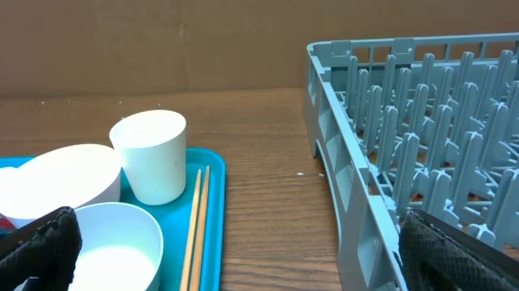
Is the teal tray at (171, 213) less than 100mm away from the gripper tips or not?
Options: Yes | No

No

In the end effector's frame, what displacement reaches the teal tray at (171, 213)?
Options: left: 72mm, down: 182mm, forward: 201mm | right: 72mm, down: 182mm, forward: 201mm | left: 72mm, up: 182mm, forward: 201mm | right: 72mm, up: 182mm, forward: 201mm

left: 72mm, down: 182mm, forward: 201mm

